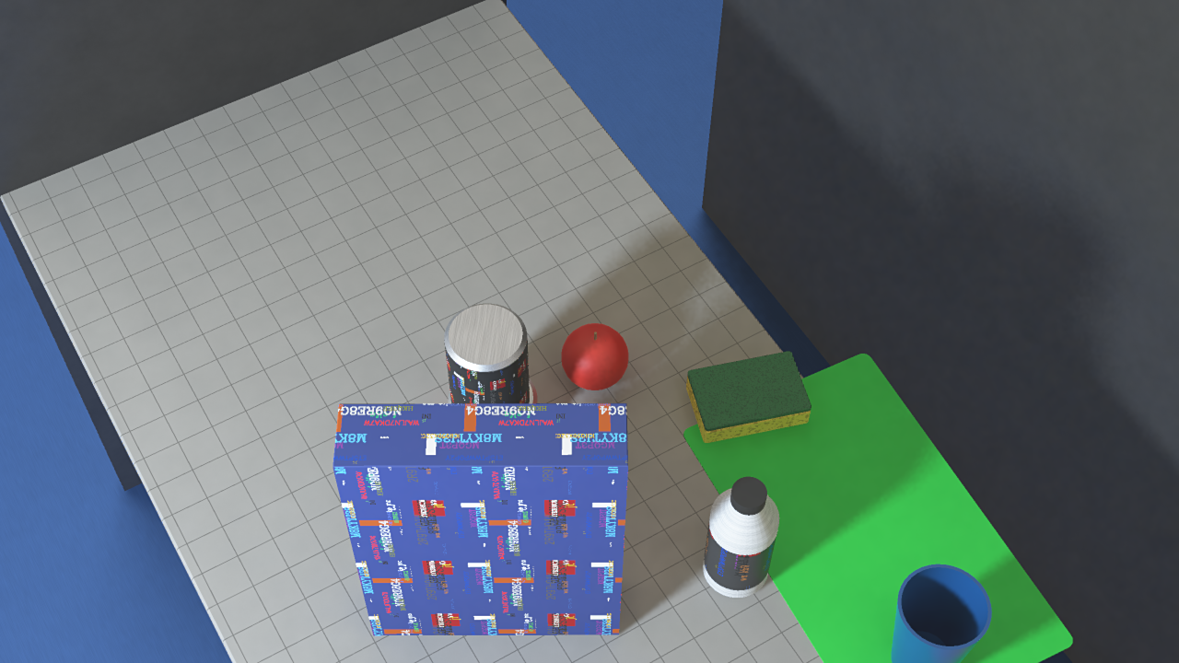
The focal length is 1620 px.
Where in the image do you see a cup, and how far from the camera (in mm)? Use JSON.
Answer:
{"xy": [939, 615], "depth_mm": 1406}

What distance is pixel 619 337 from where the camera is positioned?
5.097 feet

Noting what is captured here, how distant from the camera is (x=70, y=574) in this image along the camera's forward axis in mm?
2150

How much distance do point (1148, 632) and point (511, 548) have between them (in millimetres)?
954

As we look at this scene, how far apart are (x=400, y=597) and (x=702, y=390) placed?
1.189 ft

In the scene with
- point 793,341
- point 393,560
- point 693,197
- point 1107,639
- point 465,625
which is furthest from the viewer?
point 693,197

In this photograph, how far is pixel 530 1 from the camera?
9.112ft

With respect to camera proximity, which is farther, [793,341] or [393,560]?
[793,341]

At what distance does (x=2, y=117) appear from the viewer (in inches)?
64.48

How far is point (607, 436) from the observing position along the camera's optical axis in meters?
1.20

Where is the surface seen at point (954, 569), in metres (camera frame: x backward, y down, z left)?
(-1.353, 0.199, -0.305)

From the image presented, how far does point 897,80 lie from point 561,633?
804 mm

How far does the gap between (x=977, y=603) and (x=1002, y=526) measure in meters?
0.78

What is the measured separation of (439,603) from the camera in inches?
54.18

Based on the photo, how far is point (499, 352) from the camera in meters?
1.43

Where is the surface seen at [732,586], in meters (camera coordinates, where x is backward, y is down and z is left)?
(-1.433, 0.225, -0.127)

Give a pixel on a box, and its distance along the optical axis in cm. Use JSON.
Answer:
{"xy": [485, 516], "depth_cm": 125.0}

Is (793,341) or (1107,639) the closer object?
(1107,639)

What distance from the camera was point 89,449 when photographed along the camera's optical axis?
2.26 metres
